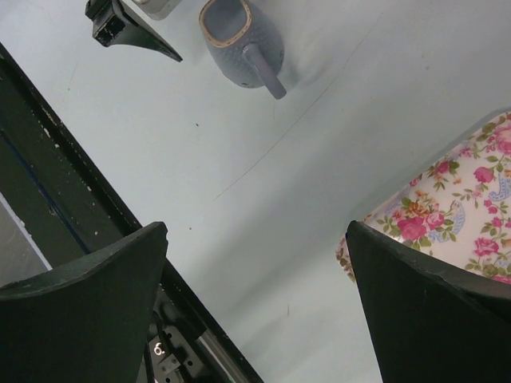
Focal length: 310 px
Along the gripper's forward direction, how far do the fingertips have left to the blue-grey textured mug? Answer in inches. ~6.8 inches
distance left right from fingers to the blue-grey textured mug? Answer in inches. Left: 0.4 inches
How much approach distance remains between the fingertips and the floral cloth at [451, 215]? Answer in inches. ~3.4 inches
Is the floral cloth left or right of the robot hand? Right
